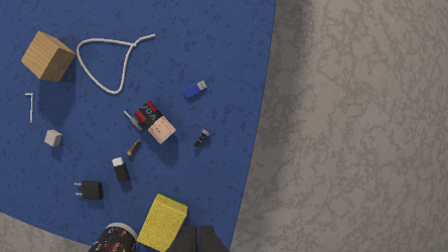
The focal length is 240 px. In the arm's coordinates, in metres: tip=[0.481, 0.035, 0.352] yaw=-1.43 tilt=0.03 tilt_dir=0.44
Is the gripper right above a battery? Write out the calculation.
Battery: pixel (155, 122)
Going straight down, the gripper lands at: (201, 149)
Error right in the image ≈ -0.066 m
Error up in the image ≈ 0.048 m
Image right, in the arm's axes = (cos(yaw), sin(yaw)) = (cos(-1.43), sin(-1.43)) = (0.140, -0.990)
Image up, in the arm's axes = (-sin(yaw), cos(yaw)) = (0.990, 0.140)
Move = error right × image right + error up × image up = -0.066 × (0.140, -0.990) + 0.048 × (0.990, 0.140) = (0.038, 0.072) m
Goal = tip + move = (0.481, 0.035) + (0.038, 0.072) = (0.519, 0.107) m
Length of the move = √(0.038² + 0.072²) = 0.081 m
Lined up (within 0.02 m)? 0.081 ≥ 0.02, so no
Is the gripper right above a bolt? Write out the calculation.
Bolt: pixel (201, 137)
Going straight down, the gripper lands at: (201, 149)
Error right in the image ≈ 0.001 m
Error up in the image ≈ 0.022 m
Image right, in the arm's axes = (cos(yaw), sin(yaw)) = (cos(-1.43), sin(-1.43)) = (0.140, -0.990)
Image up, in the arm's axes = (-sin(yaw), cos(yaw)) = (0.990, 0.140)
Move = error right × image right + error up × image up = 0.001 × (0.140, -0.990) + 0.022 × (0.990, 0.140) = (0.022, 0.002) m
Goal = tip + move = (0.481, 0.035) + (0.022, 0.002) = (0.503, 0.037) m
Length of the move = √(0.022² + 0.002²) = 0.022 m
Lined up (within 0.02 m)? 0.022 ≥ 0.02, so no
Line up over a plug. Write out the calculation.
Plug: pixel (194, 89)
Going straight down, the gripper lands at: (201, 149)
Error right in the image ≈ -0.008 m
Error up in the image ≈ 0.097 m
Image right, in the arm's axes = (cos(yaw), sin(yaw)) = (cos(-1.43), sin(-1.43)) = (0.140, -0.990)
Image up, in the arm's axes = (-sin(yaw), cos(yaw)) = (0.990, 0.140)
Move = error right × image right + error up × image up = -0.008 × (0.140, -0.990) + 0.097 × (0.990, 0.140) = (0.095, 0.022) m
Goal = tip + move = (0.481, 0.035) + (0.095, 0.022) = (0.576, 0.057) m
Length of the move = √(0.095² + 0.022²) = 0.098 m
Lined up before moving (within 0.02 m)? 0.098 ≥ 0.02, so no
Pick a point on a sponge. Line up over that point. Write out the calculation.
Sponge: pixel (162, 223)
Going straight down, the gripper lands at: (201, 149)
Error right in the image ≈ -0.063 m
Error up in the image ≈ -0.110 m
Image right, in the arm's axes = (cos(yaw), sin(yaw)) = (cos(-1.43), sin(-1.43)) = (0.140, -0.990)
Image up, in the arm's axes = (-sin(yaw), cos(yaw)) = (0.990, 0.140)
Move = error right × image right + error up × image up = -0.063 × (0.140, -0.990) + (-0.110) × (0.990, 0.140) = (-0.118, 0.047) m
Goal = tip + move = (0.481, 0.035) + (-0.118, 0.047) = (0.363, 0.082) m
Length of the move = √((-0.118)² + 0.047²) = 0.127 m
Lined up before moving (within 0.02 m)? 0.127 ≥ 0.02, so no
